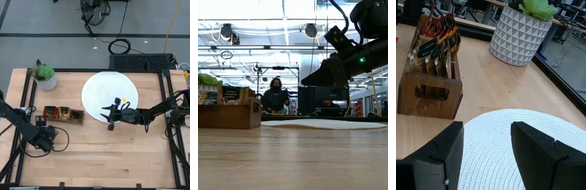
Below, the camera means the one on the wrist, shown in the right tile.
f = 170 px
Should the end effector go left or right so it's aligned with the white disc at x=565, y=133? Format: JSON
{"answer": "right"}
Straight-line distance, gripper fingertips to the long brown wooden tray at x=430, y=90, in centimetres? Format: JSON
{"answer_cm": 12.6}
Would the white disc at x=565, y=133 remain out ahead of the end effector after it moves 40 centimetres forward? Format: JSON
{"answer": false}
